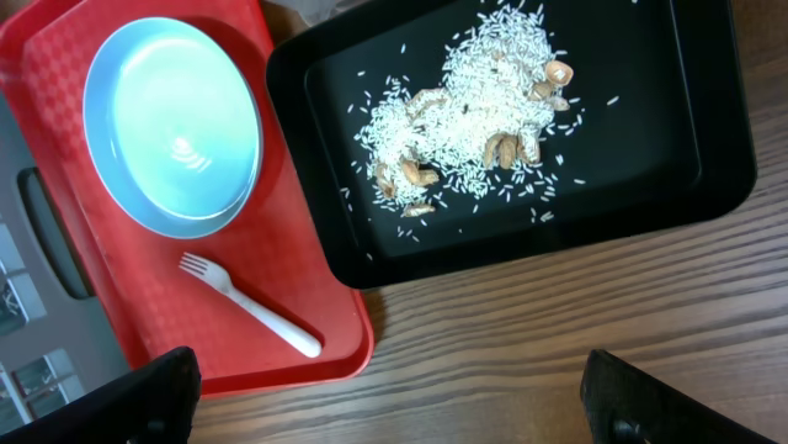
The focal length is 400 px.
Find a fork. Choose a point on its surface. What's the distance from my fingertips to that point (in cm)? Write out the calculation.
Where the fingertips would meet: pixel (389, 368), depth ≈ 9.5 cm
Fork: pixel (195, 265), depth ≈ 38.9 cm
Forward = object depth - fingertip depth = 38.9 - 9.5 = 29.4 cm
Right of the fingertips ≈ -19.1 cm
Down from the fingertips ≈ 0.9 cm
Distance = √(forward² + right² + down²) = √(29.4² + (-19.1)² + 0.9²) = 35.1 cm
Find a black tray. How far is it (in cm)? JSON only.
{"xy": [658, 149], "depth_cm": 25.8}
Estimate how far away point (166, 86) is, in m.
0.35
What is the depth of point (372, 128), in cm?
30.8
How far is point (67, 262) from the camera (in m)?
0.42
